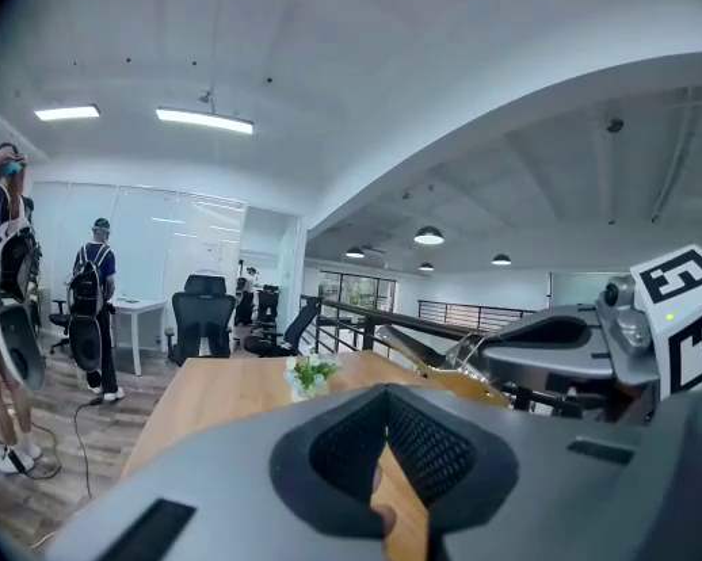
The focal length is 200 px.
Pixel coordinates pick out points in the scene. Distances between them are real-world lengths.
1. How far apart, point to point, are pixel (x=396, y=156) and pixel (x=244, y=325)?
4.59 m
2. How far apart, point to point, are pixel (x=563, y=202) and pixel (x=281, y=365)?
5.34 m
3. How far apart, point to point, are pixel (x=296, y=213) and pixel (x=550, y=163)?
4.23 m
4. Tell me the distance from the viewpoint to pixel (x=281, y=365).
0.89 m
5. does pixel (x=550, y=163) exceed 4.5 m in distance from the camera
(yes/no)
no
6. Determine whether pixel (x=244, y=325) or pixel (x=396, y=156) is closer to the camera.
pixel (x=396, y=156)
